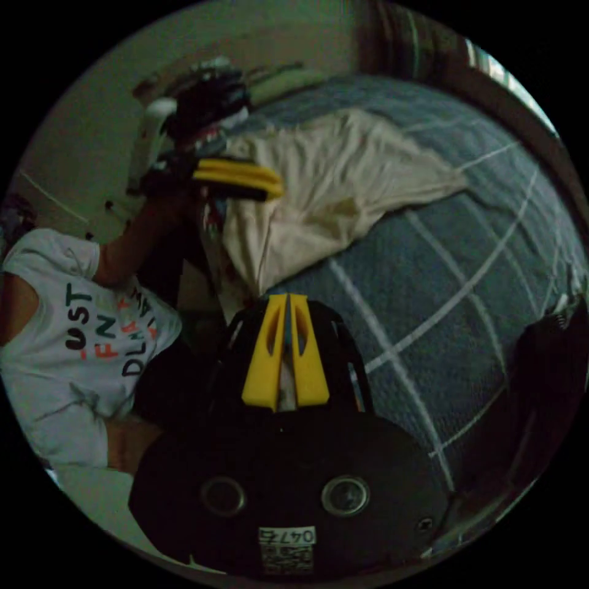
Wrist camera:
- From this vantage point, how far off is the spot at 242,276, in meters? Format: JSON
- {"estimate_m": 0.280}
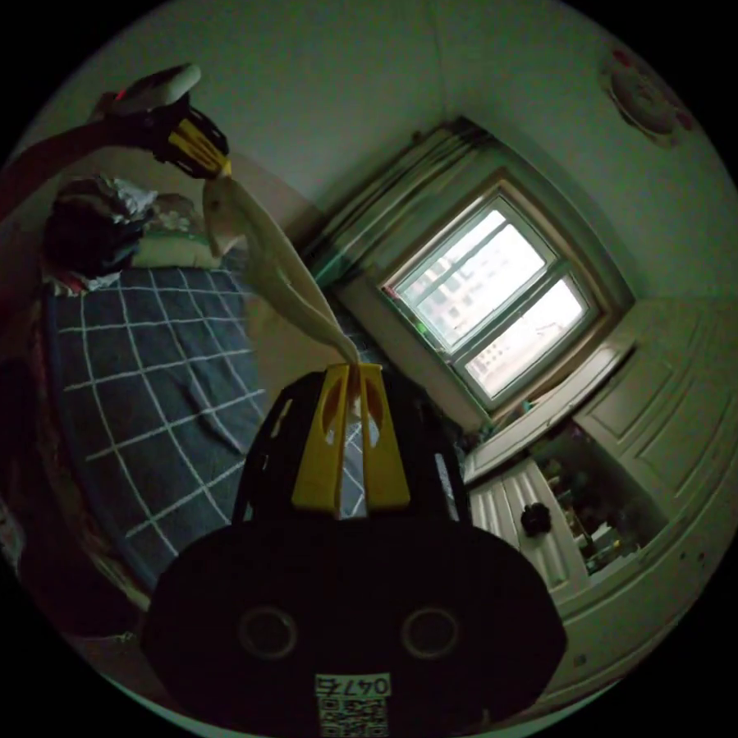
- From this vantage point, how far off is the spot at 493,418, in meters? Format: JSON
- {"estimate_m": 2.083}
